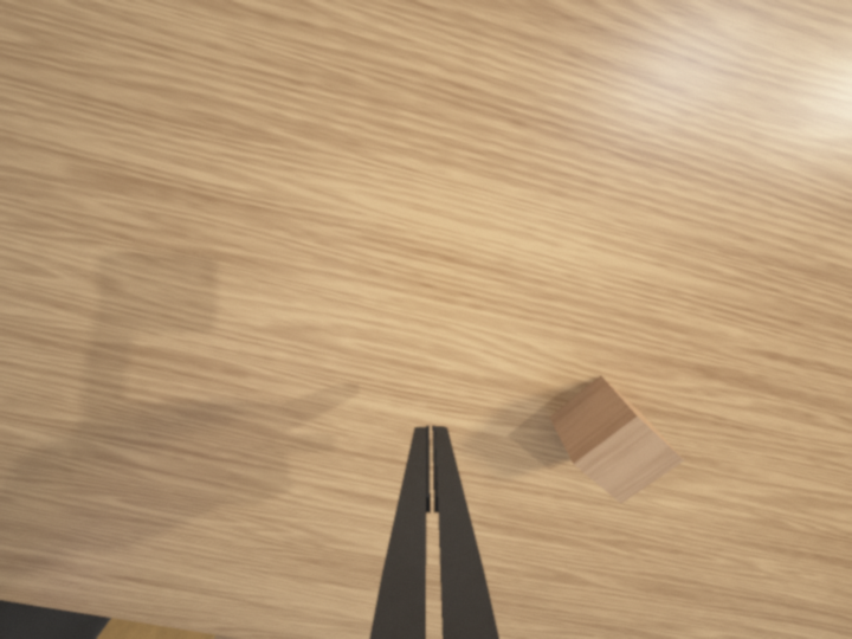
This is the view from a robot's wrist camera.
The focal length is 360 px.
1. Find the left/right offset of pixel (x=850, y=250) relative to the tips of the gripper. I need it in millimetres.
Right 168 millimetres.
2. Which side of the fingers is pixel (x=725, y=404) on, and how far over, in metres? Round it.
Right 0.14 metres.
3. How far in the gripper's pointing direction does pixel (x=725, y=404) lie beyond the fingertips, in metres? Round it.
0.06 metres.
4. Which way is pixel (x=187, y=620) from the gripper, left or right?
Left.
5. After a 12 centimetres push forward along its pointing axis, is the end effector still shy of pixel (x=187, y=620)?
No.
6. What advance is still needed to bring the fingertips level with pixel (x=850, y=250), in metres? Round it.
0.05 metres.
